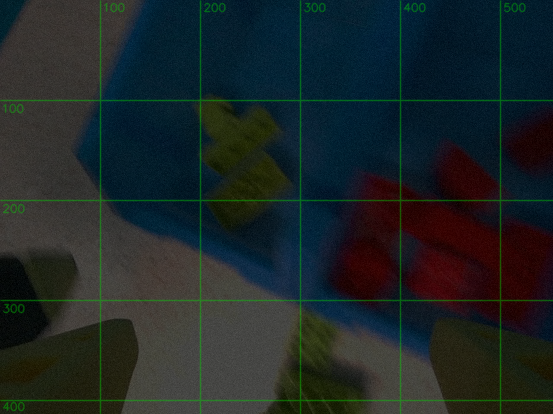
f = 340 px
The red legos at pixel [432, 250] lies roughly 16.1cm from the fingertips.
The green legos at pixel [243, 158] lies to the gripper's left.
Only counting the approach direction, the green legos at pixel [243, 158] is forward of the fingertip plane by 20.7cm.
